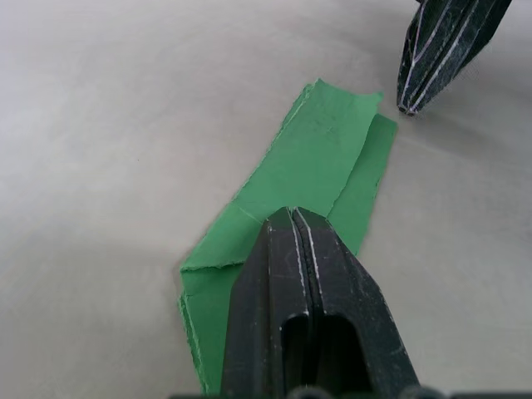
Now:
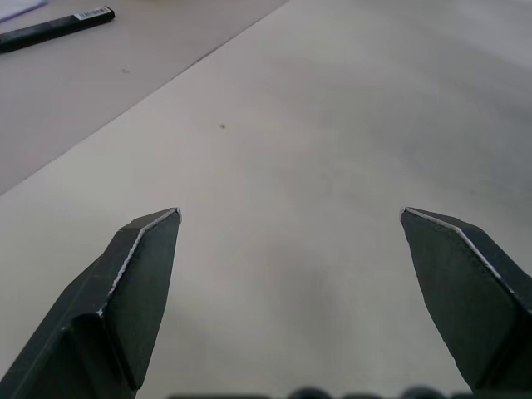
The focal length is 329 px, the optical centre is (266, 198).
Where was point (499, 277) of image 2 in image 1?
on the gripper
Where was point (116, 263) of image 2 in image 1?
on the gripper
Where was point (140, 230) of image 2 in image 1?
on the gripper
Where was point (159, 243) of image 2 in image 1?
on the gripper
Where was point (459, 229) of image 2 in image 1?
on the gripper
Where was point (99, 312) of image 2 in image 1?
on the gripper
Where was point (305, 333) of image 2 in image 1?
out of view
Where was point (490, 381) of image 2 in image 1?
on the gripper
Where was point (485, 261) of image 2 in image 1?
on the gripper
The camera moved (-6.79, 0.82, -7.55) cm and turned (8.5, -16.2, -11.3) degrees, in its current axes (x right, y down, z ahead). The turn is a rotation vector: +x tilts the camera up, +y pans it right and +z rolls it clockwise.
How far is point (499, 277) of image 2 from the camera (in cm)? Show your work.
Match in image 1: it moves with the camera, so can't triangulate
Depth by eye ≈ 6.2 cm
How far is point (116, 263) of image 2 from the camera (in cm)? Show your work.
Match in image 1: it moves with the camera, so can't triangulate
Depth by eye ≈ 6.5 cm
